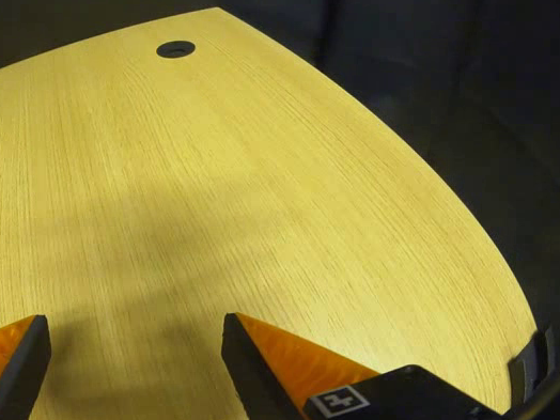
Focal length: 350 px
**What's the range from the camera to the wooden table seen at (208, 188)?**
27.7 cm.

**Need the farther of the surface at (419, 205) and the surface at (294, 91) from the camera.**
The surface at (294, 91).

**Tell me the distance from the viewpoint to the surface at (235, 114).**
33.6 cm.

